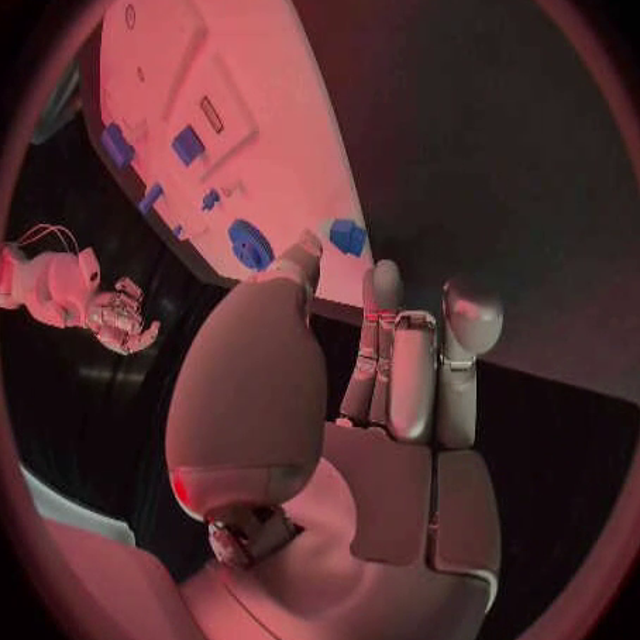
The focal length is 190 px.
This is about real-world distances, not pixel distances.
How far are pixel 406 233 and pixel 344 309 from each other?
12.7cm

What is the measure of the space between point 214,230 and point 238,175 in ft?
0.415

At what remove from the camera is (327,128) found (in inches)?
3.47

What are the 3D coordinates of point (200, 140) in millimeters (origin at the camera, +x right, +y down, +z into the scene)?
(-99, -116, 111)

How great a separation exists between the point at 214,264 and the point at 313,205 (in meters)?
0.298

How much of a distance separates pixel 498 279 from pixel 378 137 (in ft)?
0.392

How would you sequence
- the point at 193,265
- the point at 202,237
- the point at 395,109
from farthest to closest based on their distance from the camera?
the point at 193,265
the point at 202,237
the point at 395,109

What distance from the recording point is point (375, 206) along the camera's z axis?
0.117 metres

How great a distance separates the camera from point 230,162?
0.431ft

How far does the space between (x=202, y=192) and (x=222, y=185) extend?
0.044 metres

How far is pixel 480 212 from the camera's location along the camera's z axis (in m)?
0.081

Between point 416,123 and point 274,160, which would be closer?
point 416,123

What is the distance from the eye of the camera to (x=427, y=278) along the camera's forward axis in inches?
5.48

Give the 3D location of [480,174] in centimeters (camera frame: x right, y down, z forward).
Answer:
(8.5, -6.2, 6.7)

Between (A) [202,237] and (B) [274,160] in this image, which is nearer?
(B) [274,160]

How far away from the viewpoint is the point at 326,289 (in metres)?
0.219

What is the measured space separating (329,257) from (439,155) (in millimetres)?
116

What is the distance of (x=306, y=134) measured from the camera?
95mm

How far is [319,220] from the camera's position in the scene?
5.72 inches

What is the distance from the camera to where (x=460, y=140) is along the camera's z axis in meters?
0.062

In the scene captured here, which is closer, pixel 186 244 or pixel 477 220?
pixel 477 220

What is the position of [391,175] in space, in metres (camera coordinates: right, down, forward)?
(0.042, -0.069, 0.096)

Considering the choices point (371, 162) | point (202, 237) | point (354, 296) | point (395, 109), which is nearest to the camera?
point (395, 109)
